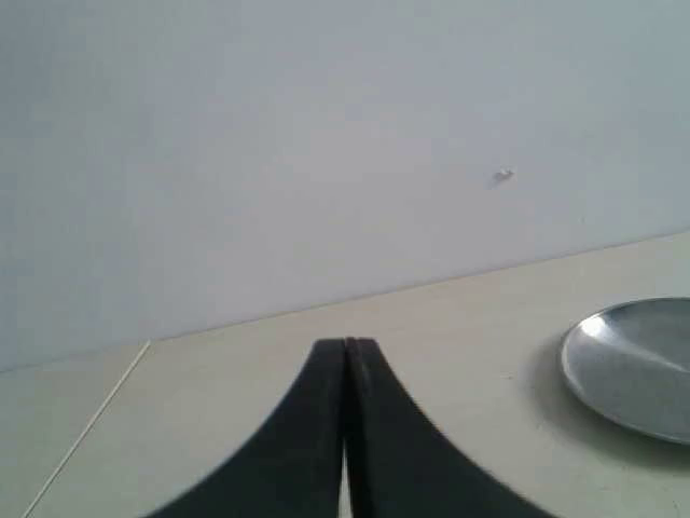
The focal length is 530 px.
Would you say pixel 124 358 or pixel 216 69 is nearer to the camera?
pixel 216 69

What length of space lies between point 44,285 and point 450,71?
58.0 cm

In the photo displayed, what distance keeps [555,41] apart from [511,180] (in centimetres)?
16.0

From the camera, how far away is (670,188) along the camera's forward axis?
2.125 ft

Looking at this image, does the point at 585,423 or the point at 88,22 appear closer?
the point at 585,423

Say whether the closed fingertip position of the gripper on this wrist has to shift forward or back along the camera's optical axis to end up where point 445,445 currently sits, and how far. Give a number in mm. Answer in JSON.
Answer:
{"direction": "back", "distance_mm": 43}

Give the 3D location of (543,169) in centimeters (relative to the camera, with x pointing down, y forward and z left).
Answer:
(-7.8, 64.1, -24.2)

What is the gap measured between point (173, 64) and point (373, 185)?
0.873 ft

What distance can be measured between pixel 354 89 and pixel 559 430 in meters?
0.401

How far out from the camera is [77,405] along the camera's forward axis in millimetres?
624

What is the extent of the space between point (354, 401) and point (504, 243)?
0.621 m

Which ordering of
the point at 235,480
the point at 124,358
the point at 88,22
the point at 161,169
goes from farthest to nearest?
the point at 124,358, the point at 161,169, the point at 88,22, the point at 235,480

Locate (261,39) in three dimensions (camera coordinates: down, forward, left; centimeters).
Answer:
(-21.3, 58.3, 8.9)

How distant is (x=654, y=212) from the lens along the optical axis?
25.97 inches

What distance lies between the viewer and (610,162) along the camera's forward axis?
63.7 centimetres

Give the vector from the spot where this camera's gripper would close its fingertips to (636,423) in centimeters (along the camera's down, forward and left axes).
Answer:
(10.4, 26.6, -20.9)

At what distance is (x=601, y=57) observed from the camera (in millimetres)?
591

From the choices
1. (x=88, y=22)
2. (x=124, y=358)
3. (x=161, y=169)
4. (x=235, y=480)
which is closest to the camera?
(x=235, y=480)

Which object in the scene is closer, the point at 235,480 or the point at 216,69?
the point at 235,480

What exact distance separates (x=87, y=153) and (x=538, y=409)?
55.7cm

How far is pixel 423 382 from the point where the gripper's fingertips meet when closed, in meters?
0.405

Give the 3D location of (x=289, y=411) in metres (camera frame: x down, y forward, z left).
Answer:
(0.028, 0.084, 0.008)

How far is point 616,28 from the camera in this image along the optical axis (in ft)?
1.901

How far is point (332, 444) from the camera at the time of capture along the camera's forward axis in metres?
0.076

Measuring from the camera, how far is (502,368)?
0.495 m

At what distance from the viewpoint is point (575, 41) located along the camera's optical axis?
58.5 centimetres

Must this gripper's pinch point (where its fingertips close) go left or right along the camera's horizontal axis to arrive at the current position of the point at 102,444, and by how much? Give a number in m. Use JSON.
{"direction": "left", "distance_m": 0.242}
